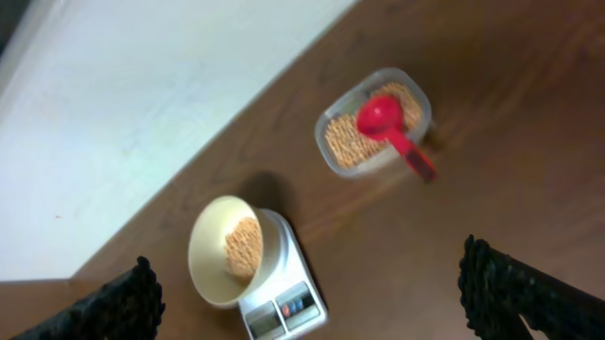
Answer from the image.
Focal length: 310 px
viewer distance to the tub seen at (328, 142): 18.6 inches
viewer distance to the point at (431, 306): 15.4 inches
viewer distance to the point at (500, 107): 15.8 inches
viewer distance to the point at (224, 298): 18.8 inches
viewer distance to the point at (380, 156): 16.0 inches
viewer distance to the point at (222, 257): 21.9 inches
